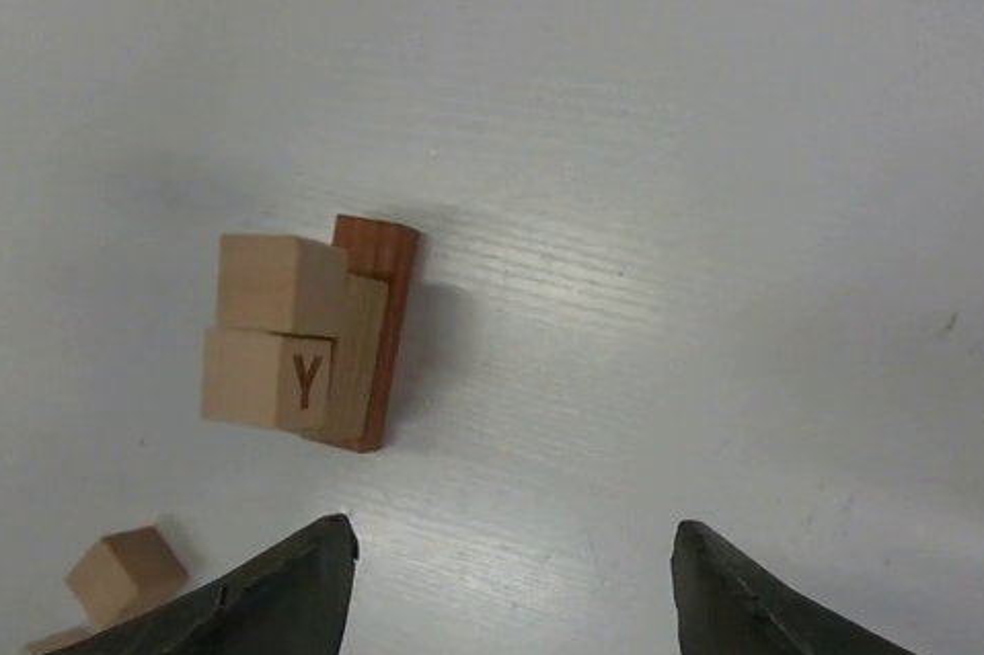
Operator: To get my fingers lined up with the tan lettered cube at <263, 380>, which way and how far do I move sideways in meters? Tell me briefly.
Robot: Best guess: 0.082 meters to the left.
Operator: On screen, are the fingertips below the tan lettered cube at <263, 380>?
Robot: Yes.
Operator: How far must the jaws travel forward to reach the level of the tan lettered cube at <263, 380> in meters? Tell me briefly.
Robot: 0.095 meters.
